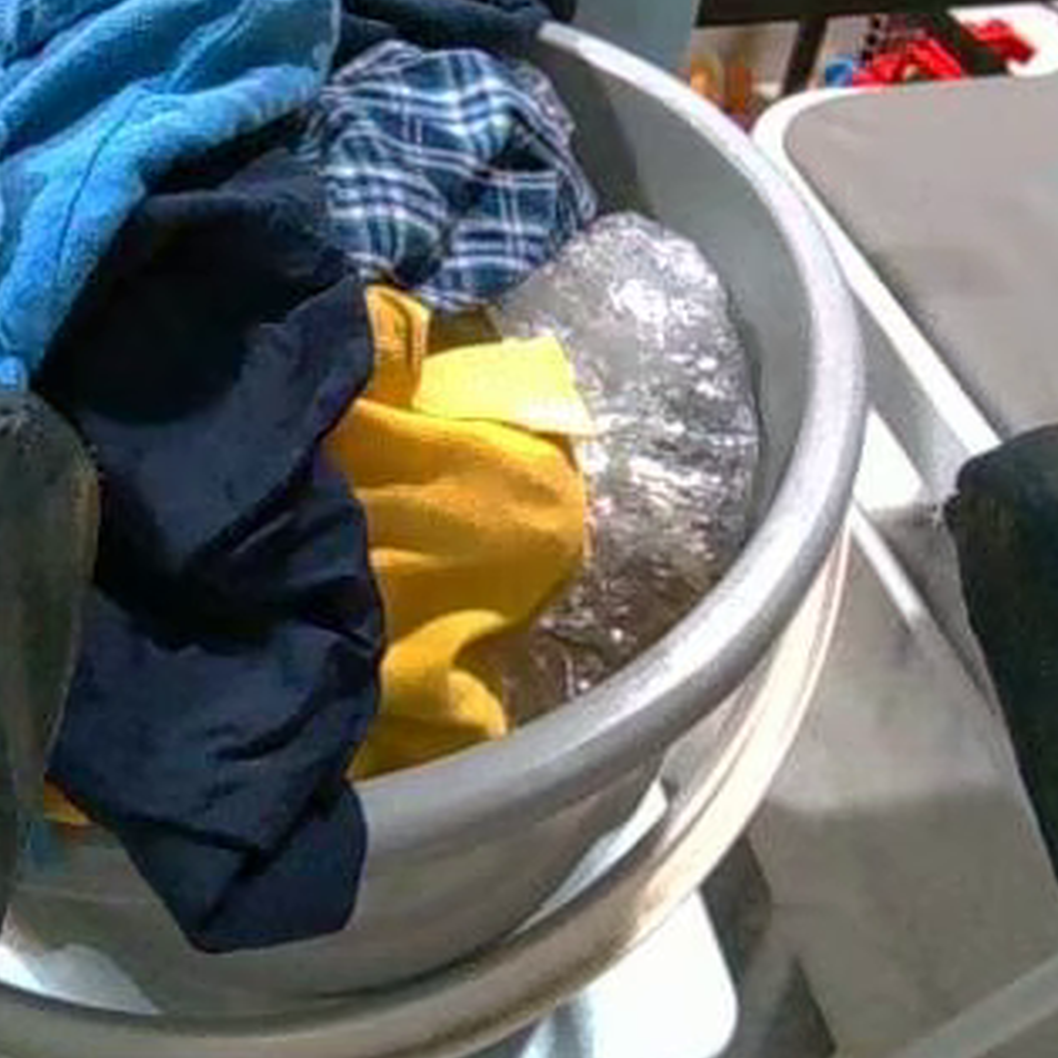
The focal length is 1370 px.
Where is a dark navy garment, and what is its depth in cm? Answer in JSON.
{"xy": [207, 362], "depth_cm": 25.2}
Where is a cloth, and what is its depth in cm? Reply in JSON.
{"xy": [456, 176], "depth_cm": 34.4}
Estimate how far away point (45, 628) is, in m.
0.09
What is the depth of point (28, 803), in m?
0.09
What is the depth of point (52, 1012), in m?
0.33
